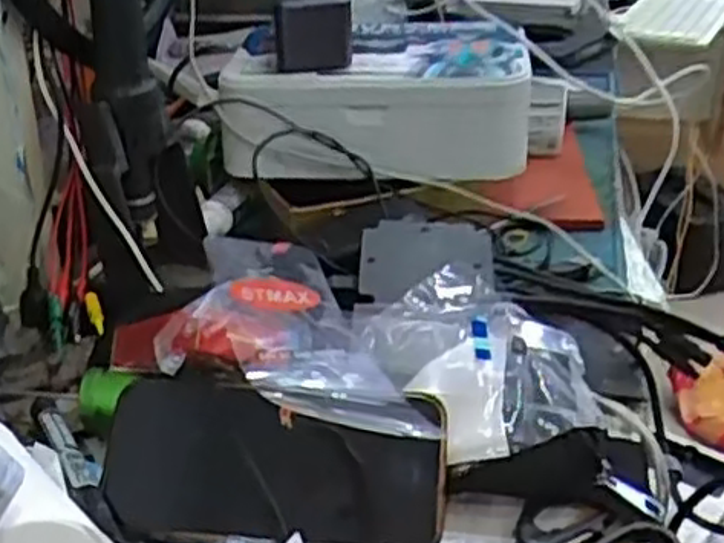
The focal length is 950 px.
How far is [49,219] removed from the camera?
604 mm

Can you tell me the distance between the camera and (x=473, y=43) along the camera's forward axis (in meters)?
0.724

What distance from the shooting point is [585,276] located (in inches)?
25.22

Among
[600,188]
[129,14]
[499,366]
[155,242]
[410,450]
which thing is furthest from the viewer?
[600,188]

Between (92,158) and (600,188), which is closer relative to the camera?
(92,158)

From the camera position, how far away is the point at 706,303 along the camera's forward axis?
2.125 m

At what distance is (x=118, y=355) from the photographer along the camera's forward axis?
20.04 inches

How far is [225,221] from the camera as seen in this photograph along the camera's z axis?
0.732 metres

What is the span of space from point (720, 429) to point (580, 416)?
4.614ft

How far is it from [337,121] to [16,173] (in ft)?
0.766

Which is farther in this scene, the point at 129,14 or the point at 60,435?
the point at 129,14

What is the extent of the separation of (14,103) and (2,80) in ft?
0.050

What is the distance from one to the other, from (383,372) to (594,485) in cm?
11.4

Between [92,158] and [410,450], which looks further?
[92,158]

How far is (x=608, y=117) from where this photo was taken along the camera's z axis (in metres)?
0.904

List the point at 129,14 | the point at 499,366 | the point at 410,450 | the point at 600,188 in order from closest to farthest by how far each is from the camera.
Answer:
1. the point at 410,450
2. the point at 499,366
3. the point at 129,14
4. the point at 600,188

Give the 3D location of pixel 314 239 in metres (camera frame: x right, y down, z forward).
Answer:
(-0.033, -0.022, 0.647)

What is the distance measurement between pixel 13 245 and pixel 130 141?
10.1 cm

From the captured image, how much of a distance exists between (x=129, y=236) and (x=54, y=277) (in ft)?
0.190

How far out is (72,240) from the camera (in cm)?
61.0

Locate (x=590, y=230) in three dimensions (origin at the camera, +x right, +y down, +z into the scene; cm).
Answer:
(16.7, -3.0, 72.7)

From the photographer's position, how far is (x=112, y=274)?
23.94 inches

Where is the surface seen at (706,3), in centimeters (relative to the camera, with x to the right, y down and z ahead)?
(46.5, -36.4, 137.6)
